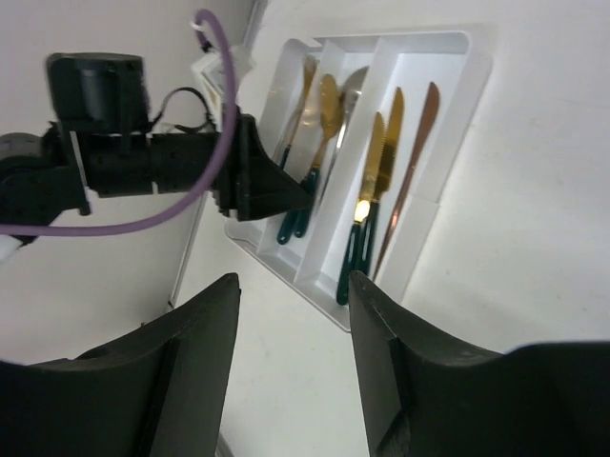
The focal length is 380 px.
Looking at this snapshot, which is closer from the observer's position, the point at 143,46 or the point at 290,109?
the point at 290,109

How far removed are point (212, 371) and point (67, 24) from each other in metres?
0.667

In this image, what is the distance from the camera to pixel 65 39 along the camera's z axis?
566 millimetres

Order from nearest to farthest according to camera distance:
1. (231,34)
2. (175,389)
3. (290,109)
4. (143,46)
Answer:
(175,389) → (290,109) → (143,46) → (231,34)

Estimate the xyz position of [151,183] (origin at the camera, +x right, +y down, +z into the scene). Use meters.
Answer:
(-0.134, -0.041, 0.323)

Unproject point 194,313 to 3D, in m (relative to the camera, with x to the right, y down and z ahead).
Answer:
(-0.030, 0.022, 0.099)

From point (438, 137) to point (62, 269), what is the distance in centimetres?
67.8

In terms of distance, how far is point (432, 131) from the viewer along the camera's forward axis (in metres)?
0.334

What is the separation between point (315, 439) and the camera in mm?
400

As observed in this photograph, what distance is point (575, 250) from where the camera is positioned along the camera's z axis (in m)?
0.247

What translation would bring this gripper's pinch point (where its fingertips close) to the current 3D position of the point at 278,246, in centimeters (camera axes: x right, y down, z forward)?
(-3.0, 0.0, 32.6)

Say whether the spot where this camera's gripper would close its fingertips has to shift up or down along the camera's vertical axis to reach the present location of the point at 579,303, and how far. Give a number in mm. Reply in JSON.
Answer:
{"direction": "down", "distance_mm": 28}

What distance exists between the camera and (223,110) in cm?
31.9

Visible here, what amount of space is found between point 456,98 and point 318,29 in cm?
25.6

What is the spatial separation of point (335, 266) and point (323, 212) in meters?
0.058

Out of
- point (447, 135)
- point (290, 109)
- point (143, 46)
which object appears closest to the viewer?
point (447, 135)

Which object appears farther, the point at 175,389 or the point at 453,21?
the point at 453,21

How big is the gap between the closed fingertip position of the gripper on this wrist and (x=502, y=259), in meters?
0.201

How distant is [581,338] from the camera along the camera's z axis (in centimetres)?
23.9

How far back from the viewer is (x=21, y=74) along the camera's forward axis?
54.9 centimetres

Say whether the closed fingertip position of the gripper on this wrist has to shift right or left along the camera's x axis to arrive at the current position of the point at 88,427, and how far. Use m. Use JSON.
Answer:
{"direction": "left", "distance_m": 0.025}

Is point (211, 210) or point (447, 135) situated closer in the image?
point (447, 135)

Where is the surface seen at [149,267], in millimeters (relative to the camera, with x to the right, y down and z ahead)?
(-327, 75, 778)

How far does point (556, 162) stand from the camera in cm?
26.2

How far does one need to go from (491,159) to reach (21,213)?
0.362 m

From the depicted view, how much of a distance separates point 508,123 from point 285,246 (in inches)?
10.85

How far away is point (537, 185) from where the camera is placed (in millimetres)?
269
